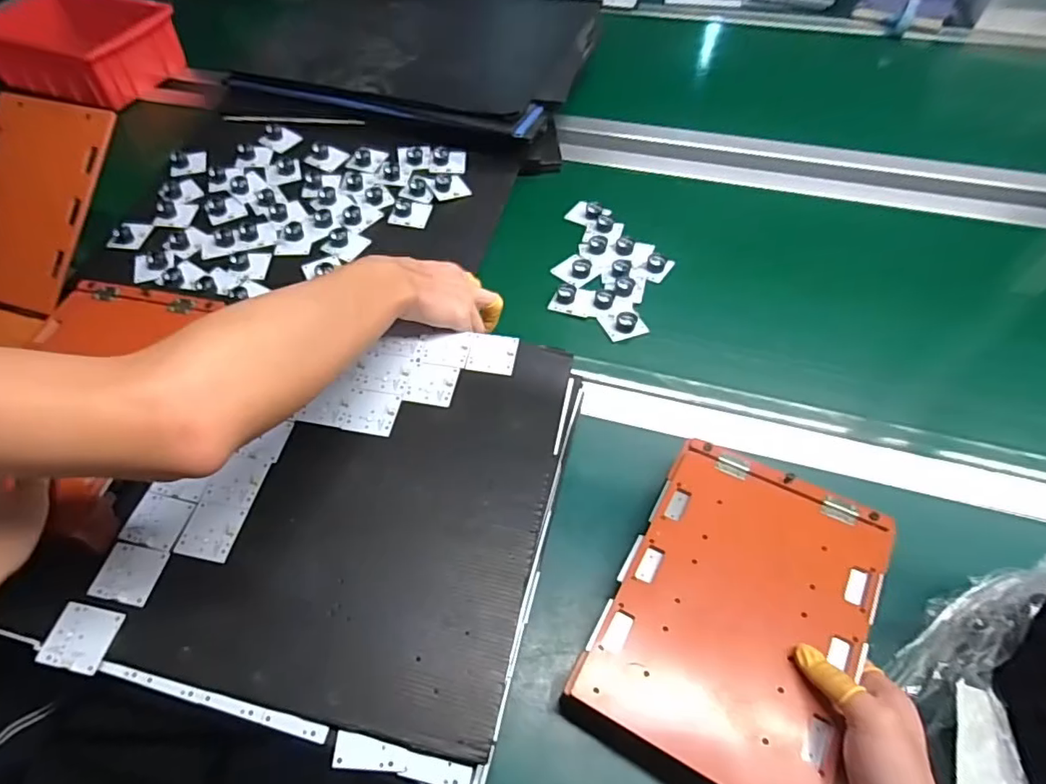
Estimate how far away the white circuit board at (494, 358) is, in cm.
52.9
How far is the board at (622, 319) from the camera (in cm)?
61.7
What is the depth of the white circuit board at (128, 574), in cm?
42.5
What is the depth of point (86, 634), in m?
0.398
